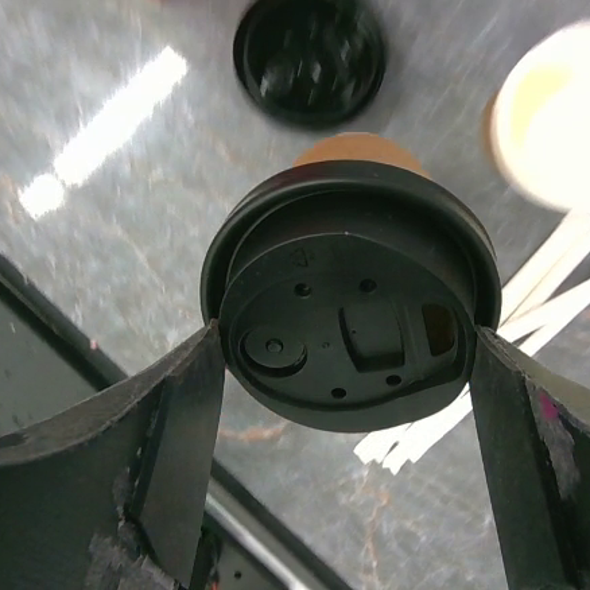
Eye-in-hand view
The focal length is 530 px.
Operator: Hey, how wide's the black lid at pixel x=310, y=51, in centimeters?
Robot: 8.8
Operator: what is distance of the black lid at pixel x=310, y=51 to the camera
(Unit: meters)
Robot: 0.322
